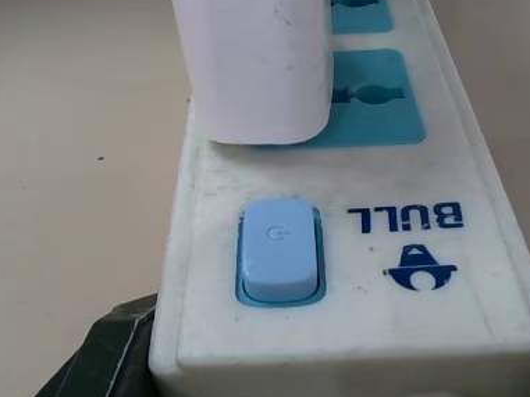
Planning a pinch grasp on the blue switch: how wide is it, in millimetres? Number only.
11
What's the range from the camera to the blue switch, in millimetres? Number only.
80
